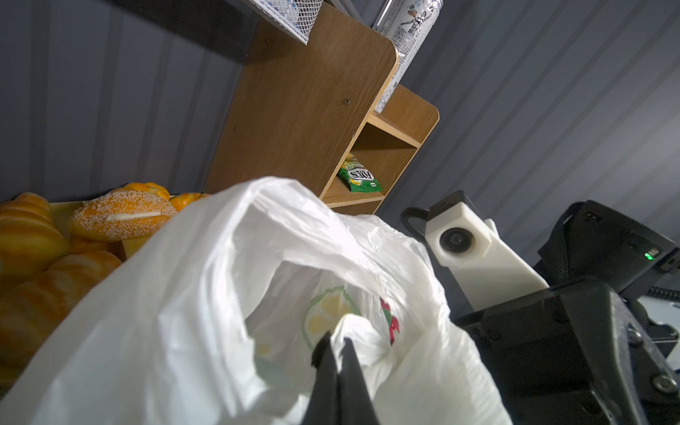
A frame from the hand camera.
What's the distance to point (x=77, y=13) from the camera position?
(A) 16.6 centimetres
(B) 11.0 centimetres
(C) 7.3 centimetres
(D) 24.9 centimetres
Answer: D
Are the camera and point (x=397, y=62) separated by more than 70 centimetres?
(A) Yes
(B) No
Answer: B
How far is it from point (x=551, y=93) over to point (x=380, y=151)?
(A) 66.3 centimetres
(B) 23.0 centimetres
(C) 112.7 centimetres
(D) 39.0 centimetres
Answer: D
